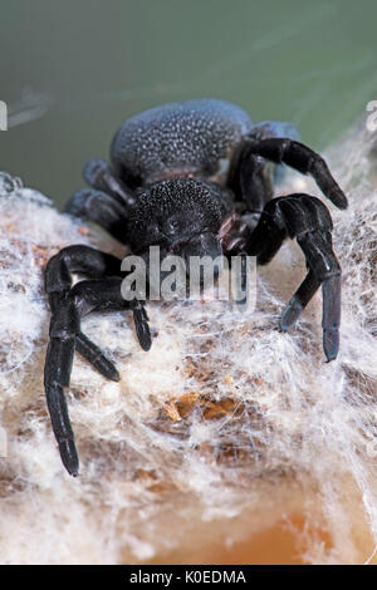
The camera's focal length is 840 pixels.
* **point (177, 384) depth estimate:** 4 centimeters
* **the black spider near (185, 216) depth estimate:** 4 centimeters
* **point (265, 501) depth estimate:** 4 centimeters
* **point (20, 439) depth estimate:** 4 centimeters
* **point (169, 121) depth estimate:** 5 centimeters
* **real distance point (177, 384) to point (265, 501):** 1 centimeter
